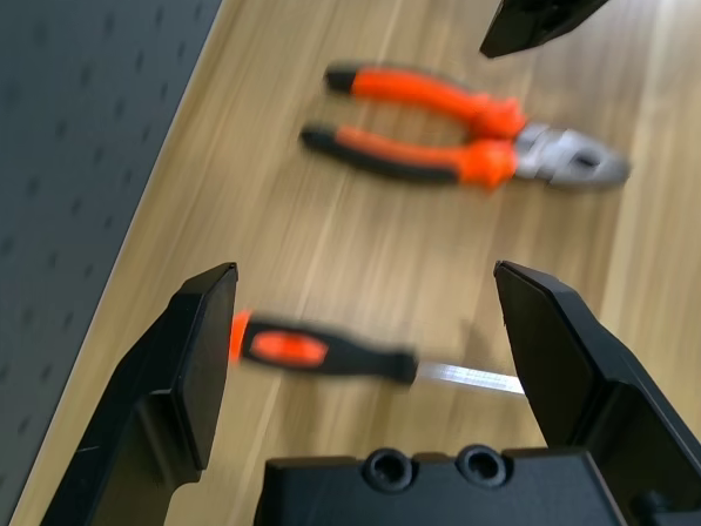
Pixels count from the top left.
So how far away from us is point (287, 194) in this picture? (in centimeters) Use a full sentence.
From the lens, point (287, 194) is about 24.3 cm away.
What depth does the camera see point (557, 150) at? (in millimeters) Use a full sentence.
Point (557, 150) sits 224 mm from the camera.
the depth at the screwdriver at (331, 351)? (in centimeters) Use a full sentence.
The screwdriver at (331, 351) lies at roughly 21.1 cm from the camera.
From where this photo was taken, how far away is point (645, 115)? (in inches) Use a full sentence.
Along the camera's viewing axis, point (645, 115) is 9.2 in out.
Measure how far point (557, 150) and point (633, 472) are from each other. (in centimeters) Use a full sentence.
Going straight from point (557, 150) to point (633, 472) covers 17.9 cm.
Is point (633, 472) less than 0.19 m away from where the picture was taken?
Yes.
